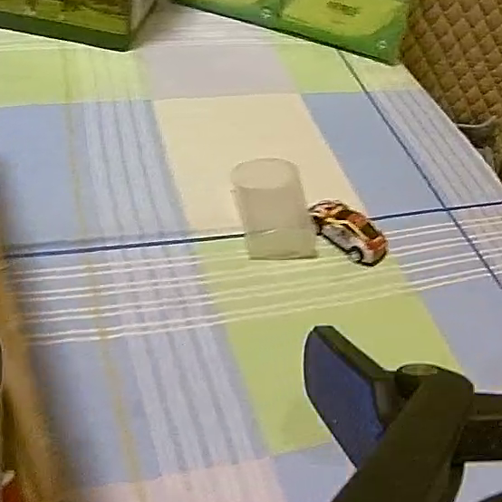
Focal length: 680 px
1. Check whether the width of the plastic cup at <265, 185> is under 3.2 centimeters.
nope
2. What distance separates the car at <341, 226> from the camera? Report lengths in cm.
48.1
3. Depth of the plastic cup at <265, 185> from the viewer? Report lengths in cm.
49.9
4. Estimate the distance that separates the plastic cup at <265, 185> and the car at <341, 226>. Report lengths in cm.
6.4
